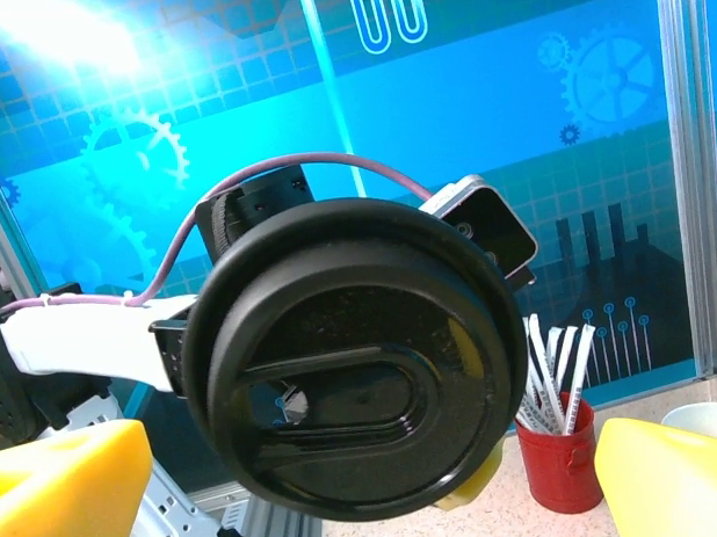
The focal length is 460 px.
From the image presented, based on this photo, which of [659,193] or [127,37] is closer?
[127,37]

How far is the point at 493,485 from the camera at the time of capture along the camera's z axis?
624 mm

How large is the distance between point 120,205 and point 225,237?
539 millimetres

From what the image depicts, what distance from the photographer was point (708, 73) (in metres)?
0.637

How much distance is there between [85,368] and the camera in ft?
1.180

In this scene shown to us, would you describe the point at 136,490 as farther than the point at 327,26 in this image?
No

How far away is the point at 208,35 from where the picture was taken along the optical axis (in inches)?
25.41

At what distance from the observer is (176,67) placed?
0.655 metres

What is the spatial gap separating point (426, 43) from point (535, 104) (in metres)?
0.186

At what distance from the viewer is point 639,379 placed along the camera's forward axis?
78.2 cm

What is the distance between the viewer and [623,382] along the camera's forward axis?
0.783m

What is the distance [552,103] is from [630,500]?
2.307 feet

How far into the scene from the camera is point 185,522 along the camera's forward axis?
440mm

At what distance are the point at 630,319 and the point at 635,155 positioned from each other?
0.889ft

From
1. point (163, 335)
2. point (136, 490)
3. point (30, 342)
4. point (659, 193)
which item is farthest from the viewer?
point (659, 193)

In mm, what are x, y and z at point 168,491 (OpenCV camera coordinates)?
(-187, 220, 444)

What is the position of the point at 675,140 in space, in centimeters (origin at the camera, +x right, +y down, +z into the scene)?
(48.7, -19.6, 68.5)

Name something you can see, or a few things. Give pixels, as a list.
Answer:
- lid (353,362)
